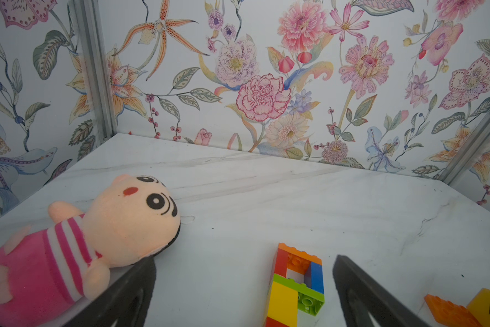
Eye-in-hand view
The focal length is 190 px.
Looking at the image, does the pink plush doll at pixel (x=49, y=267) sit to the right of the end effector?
no

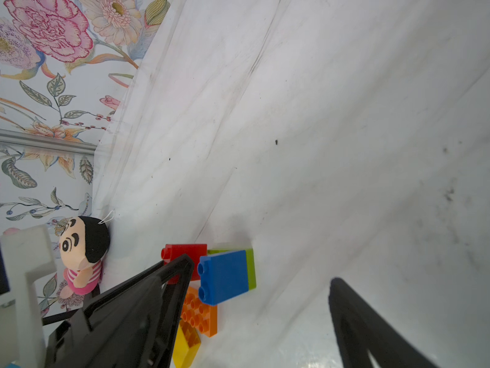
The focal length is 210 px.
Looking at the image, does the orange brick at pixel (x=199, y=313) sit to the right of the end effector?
no

